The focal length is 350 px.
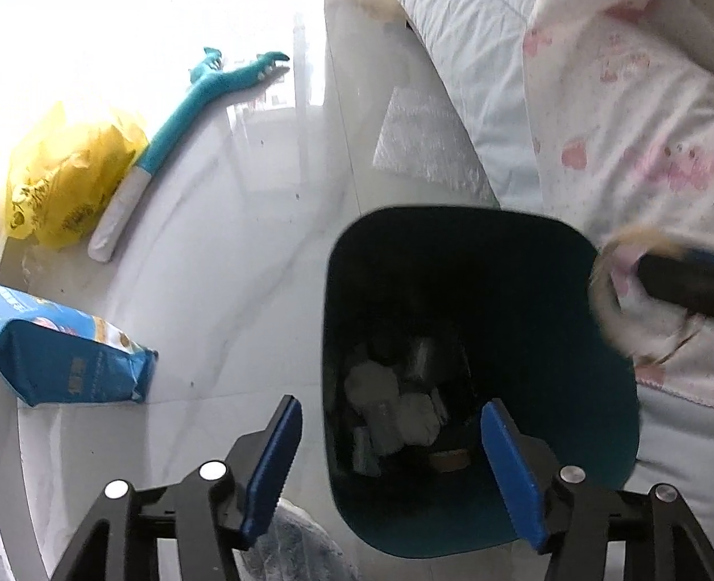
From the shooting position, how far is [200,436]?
41.6cm

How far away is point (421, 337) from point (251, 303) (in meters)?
0.247

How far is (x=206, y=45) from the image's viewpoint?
2.596 ft

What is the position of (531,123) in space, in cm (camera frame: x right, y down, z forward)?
(15.5, -15.7, 26.6)

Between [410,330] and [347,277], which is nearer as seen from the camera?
[347,277]

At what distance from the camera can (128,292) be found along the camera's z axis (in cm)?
48.7

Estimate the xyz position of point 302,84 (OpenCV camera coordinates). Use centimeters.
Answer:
(-13.6, -47.9, 70.7)

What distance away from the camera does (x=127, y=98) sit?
2.257ft

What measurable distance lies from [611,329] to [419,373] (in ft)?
0.858

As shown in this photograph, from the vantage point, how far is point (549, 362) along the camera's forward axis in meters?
0.300

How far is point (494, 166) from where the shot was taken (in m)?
0.366

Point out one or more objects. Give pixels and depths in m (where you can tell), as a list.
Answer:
- pink-patterned quilt (677, 136)
- dark teal trash bin (592, 392): 0.236 m
- blue food bag (52, 358)
- teal dinosaur grabber (211, 91): 0.651 m
- yellow plastic bag (69, 188)

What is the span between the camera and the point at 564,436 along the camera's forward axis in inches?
10.27

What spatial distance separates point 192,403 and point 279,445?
41.6 cm

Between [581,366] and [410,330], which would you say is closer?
[581,366]

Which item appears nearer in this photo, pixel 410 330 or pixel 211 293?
pixel 410 330

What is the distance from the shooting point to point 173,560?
33.5cm

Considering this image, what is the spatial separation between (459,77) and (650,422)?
1.495ft
